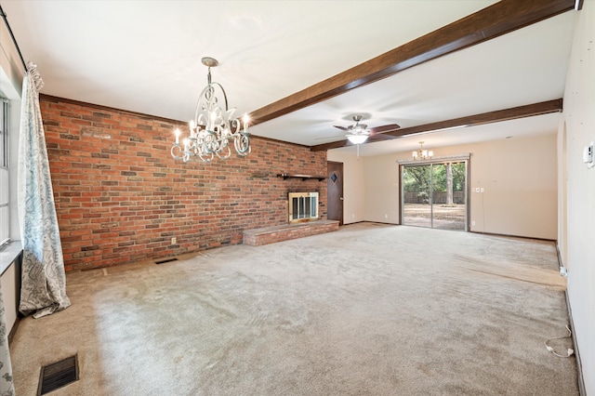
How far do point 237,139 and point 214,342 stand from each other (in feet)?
5.86

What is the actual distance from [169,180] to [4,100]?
2.09 metres

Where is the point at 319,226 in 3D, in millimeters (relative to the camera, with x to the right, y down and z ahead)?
(557, 723, 6523)

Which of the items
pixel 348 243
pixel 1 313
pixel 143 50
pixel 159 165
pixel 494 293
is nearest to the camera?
pixel 1 313

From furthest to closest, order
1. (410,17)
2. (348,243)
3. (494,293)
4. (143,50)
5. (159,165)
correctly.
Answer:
(348,243) → (159,165) → (494,293) → (143,50) → (410,17)

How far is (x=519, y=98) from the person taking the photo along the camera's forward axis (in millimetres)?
3467

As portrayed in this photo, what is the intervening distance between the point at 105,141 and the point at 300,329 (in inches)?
152

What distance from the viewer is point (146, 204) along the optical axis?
416 centimetres

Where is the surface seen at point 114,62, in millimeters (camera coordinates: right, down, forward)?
(-1784, -1321, 2498)

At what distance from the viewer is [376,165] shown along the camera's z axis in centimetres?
862

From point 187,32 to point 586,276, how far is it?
313 cm

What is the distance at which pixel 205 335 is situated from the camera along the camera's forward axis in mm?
2014

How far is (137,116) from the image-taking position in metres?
4.07

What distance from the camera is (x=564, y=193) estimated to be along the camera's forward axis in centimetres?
336

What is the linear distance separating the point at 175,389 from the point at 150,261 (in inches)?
121

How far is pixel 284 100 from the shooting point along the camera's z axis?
3.44 meters

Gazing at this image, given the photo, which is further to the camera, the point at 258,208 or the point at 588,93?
the point at 258,208

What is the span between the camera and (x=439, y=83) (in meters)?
2.96

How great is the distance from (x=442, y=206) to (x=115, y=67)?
10.5 m

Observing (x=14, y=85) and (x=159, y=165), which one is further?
(x=159, y=165)

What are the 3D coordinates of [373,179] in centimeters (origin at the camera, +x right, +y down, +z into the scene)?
(259, -62, 874)

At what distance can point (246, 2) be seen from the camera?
1711mm

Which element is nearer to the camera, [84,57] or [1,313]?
[1,313]
